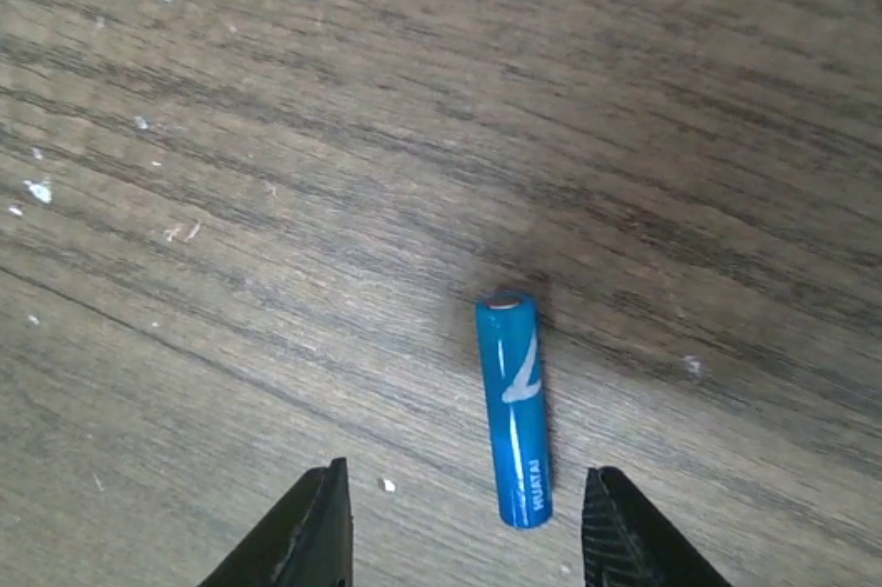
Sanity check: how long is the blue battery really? approximately 1.7in
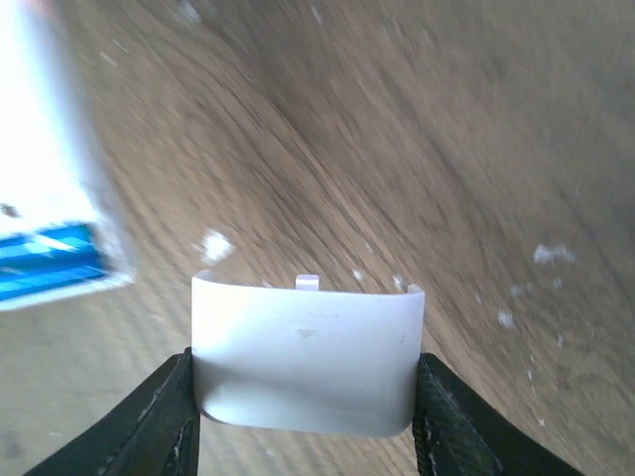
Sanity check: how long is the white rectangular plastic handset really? approximately 2.0in
